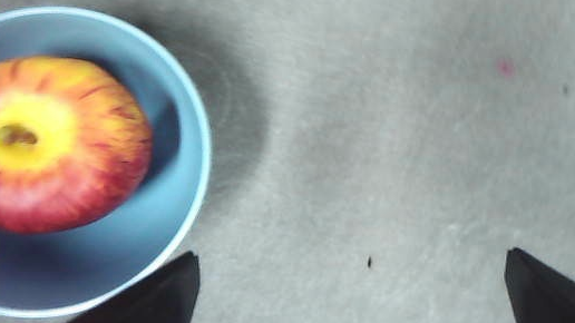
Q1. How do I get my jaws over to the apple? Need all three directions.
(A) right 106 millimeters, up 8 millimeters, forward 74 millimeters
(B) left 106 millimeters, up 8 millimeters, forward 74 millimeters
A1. (B) left 106 millimeters, up 8 millimeters, forward 74 millimeters

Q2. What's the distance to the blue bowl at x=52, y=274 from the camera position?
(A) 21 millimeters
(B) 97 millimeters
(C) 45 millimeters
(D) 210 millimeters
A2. (D) 210 millimeters

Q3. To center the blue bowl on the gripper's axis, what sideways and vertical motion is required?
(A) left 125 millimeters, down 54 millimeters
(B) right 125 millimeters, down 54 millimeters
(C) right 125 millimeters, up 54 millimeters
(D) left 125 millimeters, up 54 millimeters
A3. (A) left 125 millimeters, down 54 millimeters

